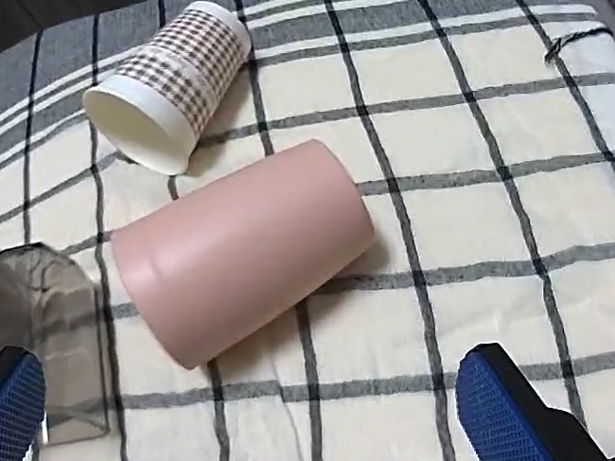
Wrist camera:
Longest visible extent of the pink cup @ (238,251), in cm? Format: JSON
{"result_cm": 10.6}
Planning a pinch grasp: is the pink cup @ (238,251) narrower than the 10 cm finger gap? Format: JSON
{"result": true}
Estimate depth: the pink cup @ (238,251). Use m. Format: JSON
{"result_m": 0.243}
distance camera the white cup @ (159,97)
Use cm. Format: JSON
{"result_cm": 31.0}
